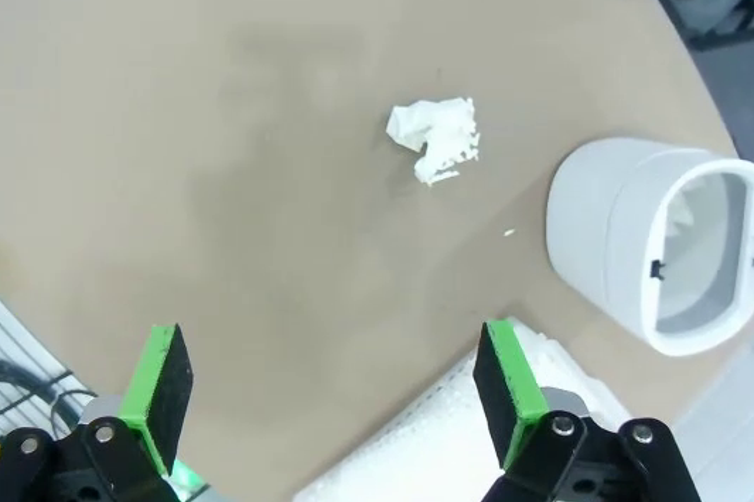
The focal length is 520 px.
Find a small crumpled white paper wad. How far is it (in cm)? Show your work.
Pixel: (433, 139)
Endpoints: (425, 100), (445, 178)
Apparent size = √((445 − 425)² + (178 − 100)²) = 81 px
Physical size ≈ 6.1 cm
Distance = focal length × physical size / apparent size = 520 × 6.1 / 81 = 39.2 cm
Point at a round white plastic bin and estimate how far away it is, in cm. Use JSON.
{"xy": [617, 238], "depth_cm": 30.7}
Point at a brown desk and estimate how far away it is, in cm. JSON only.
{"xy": [139, 75], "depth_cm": 33.5}
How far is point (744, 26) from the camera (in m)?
1.128
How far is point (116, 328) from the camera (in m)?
0.374
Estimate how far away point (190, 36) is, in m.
0.335
